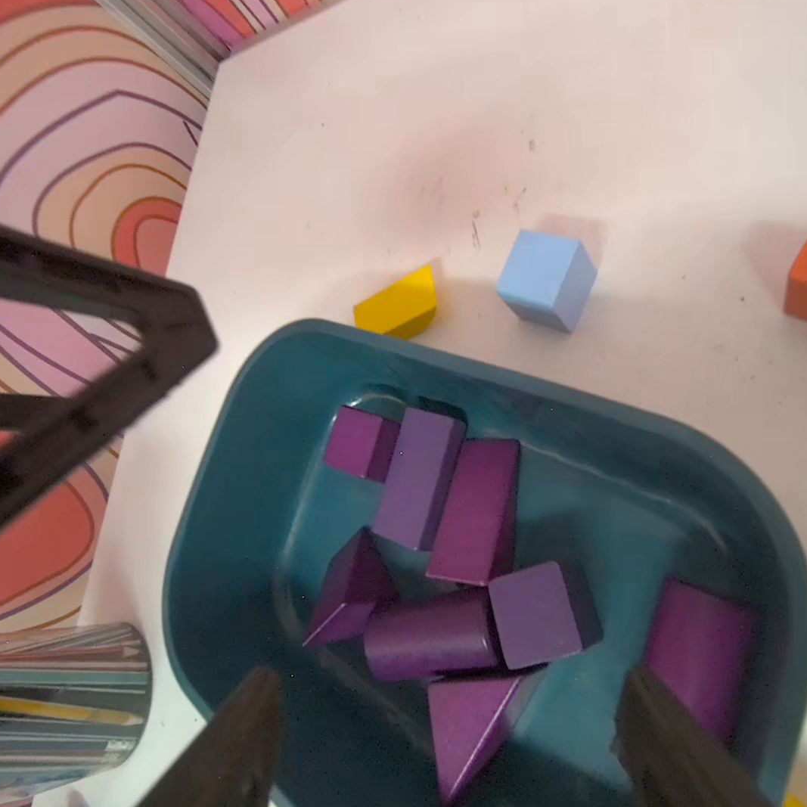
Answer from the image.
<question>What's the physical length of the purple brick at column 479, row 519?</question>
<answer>2.4 inches.</answer>
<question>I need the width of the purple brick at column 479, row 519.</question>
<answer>1.2 inches.</answer>
